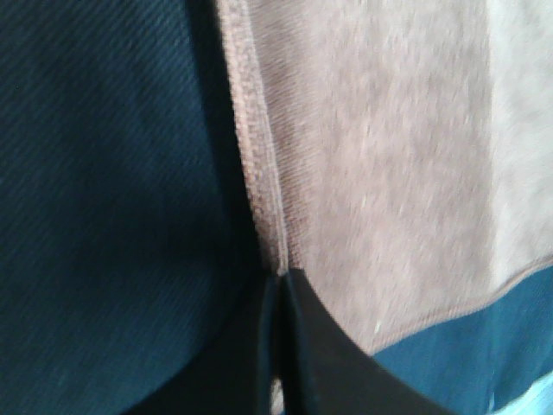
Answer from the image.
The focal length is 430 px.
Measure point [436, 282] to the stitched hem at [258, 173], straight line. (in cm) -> 11.2 cm
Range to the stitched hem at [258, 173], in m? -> 0.133 m
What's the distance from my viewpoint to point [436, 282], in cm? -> 19.7 cm
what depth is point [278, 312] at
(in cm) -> 10.4 cm
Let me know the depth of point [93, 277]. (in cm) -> 11.5 cm
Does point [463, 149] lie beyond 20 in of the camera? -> no
